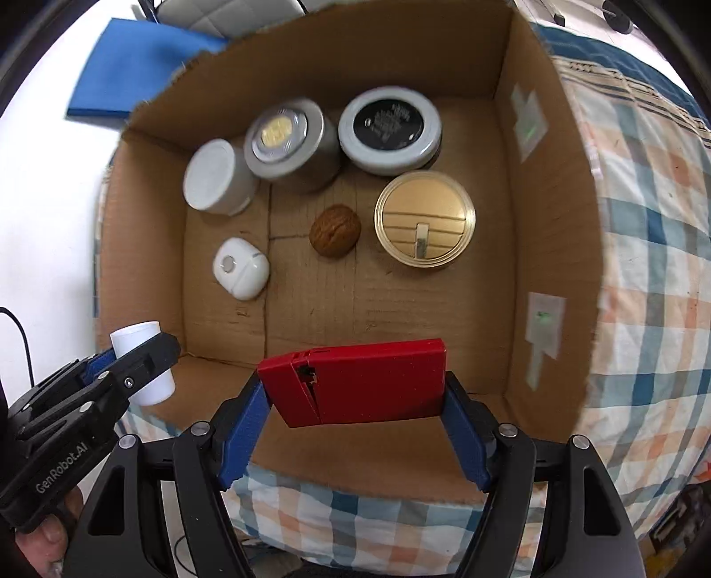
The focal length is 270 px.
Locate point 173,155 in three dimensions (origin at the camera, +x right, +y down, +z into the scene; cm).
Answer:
(-20.0, -16.4, 22.6)

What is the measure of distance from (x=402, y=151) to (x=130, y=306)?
0.900 ft

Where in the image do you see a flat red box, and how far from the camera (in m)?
(360, 383), 0.100 m

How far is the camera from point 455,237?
0.508 ft

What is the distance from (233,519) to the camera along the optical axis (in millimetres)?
296

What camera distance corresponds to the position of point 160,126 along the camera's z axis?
17.9cm

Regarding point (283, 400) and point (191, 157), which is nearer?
point (283, 400)

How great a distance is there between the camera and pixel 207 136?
22.3cm

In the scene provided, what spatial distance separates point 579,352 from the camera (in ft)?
0.268

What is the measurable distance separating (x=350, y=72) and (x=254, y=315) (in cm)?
22.2

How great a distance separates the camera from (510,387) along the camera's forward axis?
164 mm

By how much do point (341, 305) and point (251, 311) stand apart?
89 mm

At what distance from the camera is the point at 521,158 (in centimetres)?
13.4

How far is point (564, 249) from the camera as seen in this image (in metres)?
0.097

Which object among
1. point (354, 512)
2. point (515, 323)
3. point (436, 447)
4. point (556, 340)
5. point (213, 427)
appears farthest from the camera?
point (354, 512)

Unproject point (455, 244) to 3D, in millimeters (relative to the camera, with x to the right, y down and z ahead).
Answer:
(62, -35, 156)

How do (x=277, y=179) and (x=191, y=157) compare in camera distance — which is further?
(x=191, y=157)

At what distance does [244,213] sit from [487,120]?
228 mm
